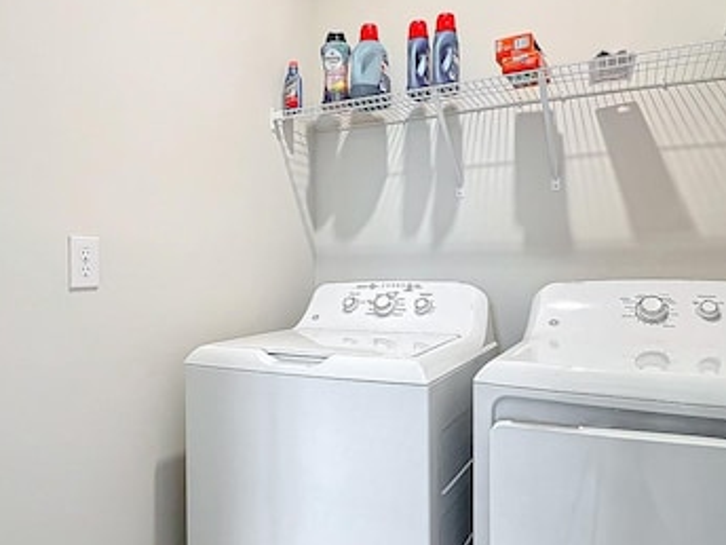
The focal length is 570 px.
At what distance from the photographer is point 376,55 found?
72.1 inches

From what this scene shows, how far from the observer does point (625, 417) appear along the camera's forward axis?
41.0 inches

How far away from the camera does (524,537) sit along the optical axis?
3.54 feet

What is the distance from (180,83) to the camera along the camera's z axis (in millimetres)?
1593

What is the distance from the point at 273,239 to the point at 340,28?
0.90 m

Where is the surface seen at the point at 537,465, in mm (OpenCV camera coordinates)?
(325, 361, 1066)

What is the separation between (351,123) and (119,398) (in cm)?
127

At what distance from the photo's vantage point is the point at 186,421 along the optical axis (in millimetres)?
1460

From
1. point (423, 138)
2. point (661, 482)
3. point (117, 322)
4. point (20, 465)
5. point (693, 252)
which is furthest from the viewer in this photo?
point (423, 138)

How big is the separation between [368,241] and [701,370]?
1.27 m

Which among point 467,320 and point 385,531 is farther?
point 467,320

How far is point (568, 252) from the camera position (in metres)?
1.83

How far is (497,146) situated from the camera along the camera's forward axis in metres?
1.93

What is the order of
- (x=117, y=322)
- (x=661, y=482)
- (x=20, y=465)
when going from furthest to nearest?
1. (x=117, y=322)
2. (x=20, y=465)
3. (x=661, y=482)

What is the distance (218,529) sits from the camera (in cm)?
140

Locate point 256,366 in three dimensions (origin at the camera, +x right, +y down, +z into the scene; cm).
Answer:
(-25, 22, 135)

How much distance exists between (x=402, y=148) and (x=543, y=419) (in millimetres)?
1230

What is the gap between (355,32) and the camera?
219 cm

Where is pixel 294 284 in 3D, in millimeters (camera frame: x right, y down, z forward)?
(-257, 45, 2118)

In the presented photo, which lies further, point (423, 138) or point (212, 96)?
point (423, 138)

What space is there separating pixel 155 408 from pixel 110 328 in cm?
26

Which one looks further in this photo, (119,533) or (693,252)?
(693,252)

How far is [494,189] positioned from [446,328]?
0.54 meters
